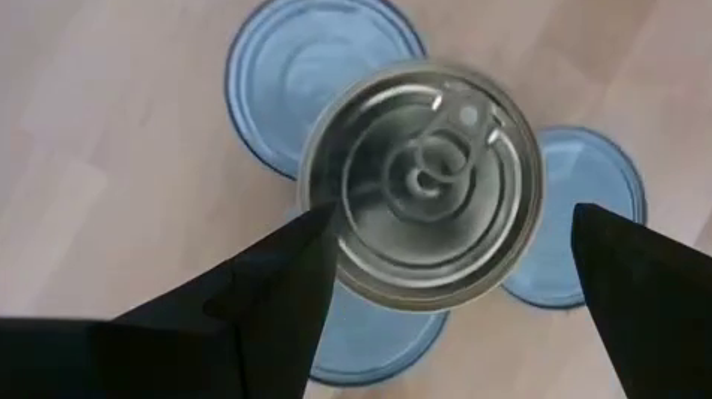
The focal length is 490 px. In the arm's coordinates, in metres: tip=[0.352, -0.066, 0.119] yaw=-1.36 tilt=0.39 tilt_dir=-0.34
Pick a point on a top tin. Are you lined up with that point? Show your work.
Top tin: pixel (424, 184)
Going straight down, the gripper lands at: (393, 190)
Error right in the image ~ 0.011 m
Error up in the image ~ 0.002 m
Image right, in the arm's axes = (cos(yaw), sin(yaw)) = (cos(-1.36), sin(-1.36)) = (0.209, -0.978)
Image up, in the arm's axes = (-sin(yaw), cos(yaw)) = (0.978, 0.209)
Move = error right * image right + error up * image up = 0.011 * (0.209, -0.978) + 0.002 * (0.978, 0.209) = (0.004, -0.010) m
New position = tip + move = (0.352, -0.066) + (0.004, -0.010) = (0.356, -0.076) m
Length of the move = sqrt(0.004**2 + (-0.010)**2) = 0.011 m
Lined up (within 0.02 m)? 0.011 < 0.02, so yes
